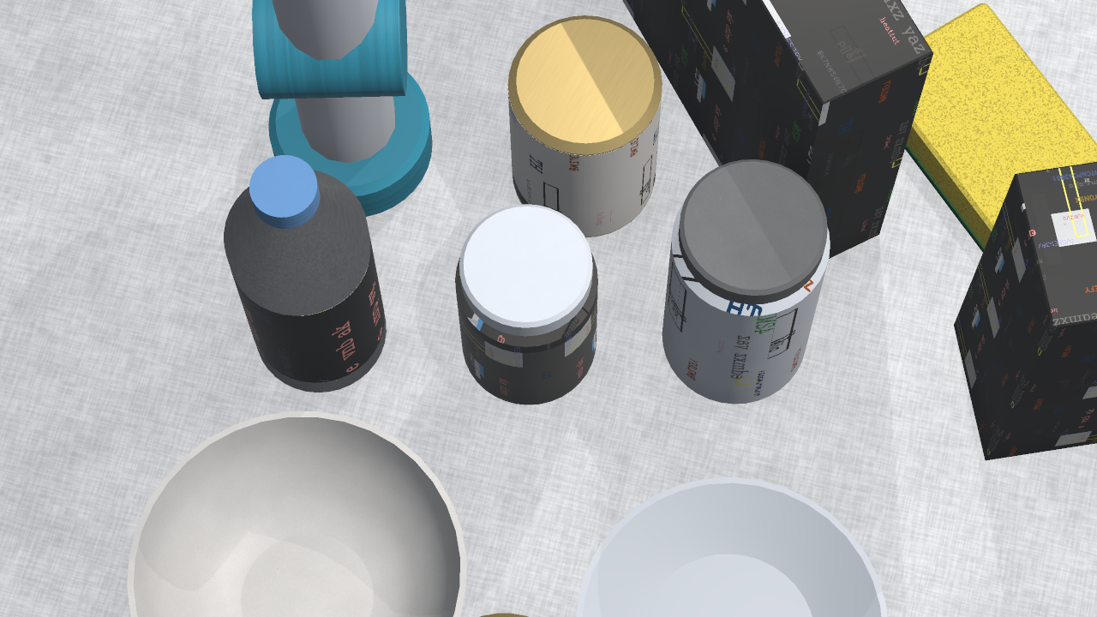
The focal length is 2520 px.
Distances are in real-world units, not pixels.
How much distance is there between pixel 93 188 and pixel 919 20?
443mm

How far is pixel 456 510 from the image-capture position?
1242mm

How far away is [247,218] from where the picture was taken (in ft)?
3.73

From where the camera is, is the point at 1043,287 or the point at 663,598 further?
the point at 663,598

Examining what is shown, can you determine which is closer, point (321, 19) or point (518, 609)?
point (321, 19)

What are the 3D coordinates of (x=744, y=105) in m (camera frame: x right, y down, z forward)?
(0.094, -0.097, 1.210)

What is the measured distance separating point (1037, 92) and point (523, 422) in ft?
1.02

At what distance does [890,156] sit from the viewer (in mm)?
1193

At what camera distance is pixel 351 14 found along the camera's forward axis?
112.8 cm

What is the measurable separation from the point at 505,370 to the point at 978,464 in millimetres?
241

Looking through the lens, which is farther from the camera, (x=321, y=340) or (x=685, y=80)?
(x=685, y=80)

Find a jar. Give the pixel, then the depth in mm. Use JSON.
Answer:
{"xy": [527, 304], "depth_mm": 1163}

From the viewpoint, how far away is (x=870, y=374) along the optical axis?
126.6cm

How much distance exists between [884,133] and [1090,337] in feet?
0.46

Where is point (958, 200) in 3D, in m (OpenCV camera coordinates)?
(0.208, -0.055, 1.280)

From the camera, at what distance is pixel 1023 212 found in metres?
1.09

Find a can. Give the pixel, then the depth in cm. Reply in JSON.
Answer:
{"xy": [585, 122], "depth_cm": 119.6}

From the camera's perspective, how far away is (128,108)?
132.2 centimetres

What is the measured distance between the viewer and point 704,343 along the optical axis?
1.19 meters
